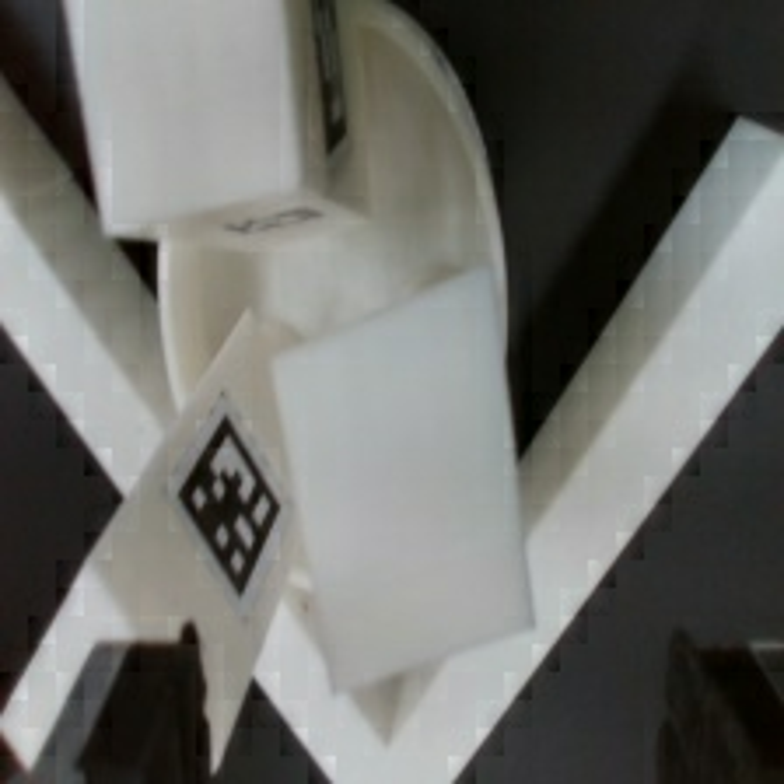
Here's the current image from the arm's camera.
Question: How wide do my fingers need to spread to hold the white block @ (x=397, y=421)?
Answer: Approximately 34 millimetres.

